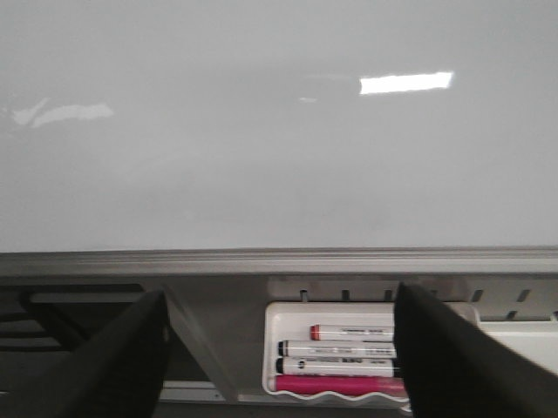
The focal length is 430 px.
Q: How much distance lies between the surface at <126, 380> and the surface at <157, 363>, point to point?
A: ~1.7 cm
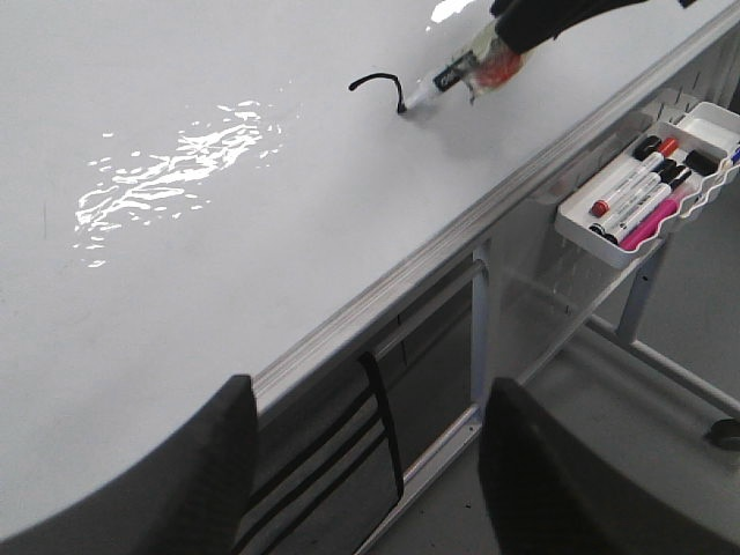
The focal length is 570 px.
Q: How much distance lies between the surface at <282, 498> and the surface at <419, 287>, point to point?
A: ~20.1 cm
